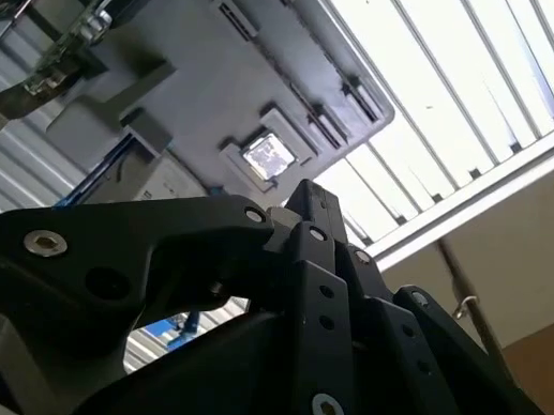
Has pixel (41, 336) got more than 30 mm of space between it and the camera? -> yes
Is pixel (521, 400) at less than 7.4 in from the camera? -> yes
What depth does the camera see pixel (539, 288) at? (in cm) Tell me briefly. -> From the lens, pixel (539, 288) is about 130.1 cm away.
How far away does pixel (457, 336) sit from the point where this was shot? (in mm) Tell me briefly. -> From the lens, pixel (457, 336) is about 100 mm away.
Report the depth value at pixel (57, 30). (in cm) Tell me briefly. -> From the viewpoint of this photo, pixel (57, 30) is 33.8 cm away.
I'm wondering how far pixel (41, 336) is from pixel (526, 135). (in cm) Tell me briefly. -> Pixel (526, 135) and pixel (41, 336) sit about 39.1 cm from each other.
